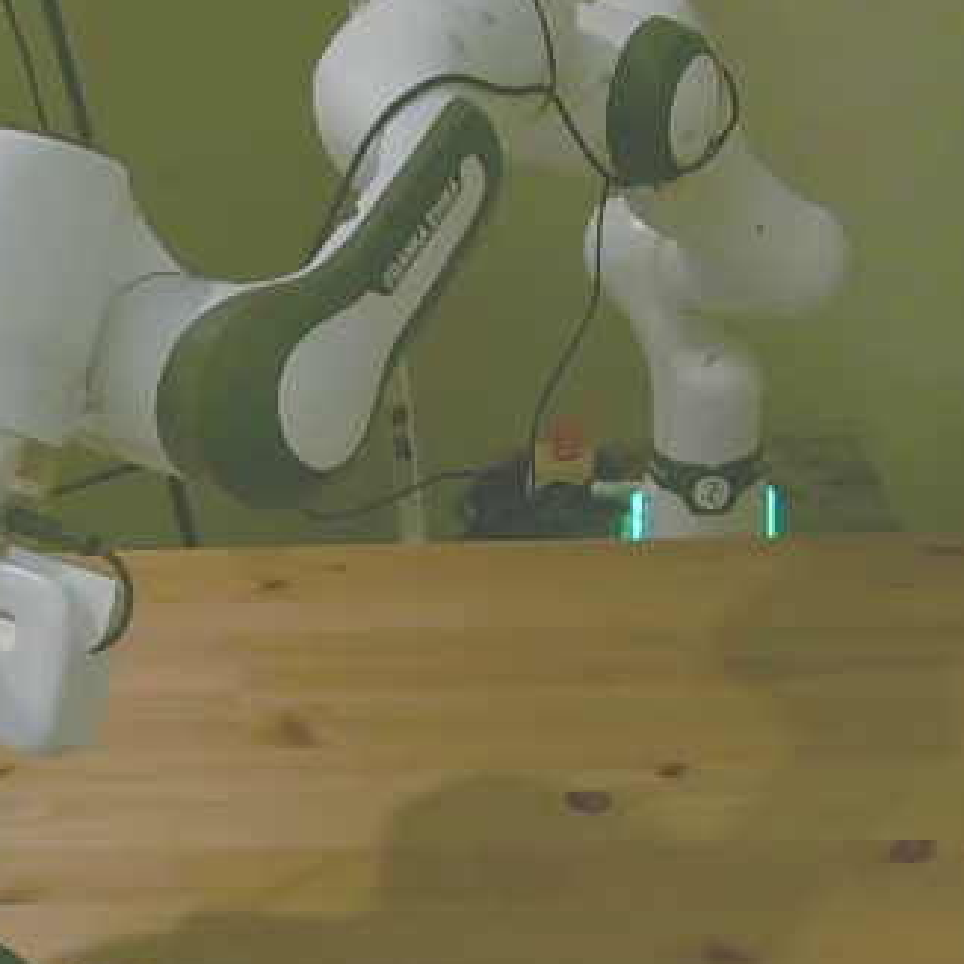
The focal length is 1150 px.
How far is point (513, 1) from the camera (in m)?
0.644
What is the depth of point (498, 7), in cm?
63.8
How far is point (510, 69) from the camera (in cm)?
64.8
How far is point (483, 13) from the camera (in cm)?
63.2
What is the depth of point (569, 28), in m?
0.684
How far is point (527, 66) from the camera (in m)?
0.656
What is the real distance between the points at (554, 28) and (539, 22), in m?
0.015
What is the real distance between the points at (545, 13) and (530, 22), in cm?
1.6
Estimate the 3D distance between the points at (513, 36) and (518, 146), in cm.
14.9
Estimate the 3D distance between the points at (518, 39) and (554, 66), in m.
0.042
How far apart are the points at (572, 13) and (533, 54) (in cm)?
5.2
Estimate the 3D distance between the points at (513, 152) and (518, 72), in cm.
15.6
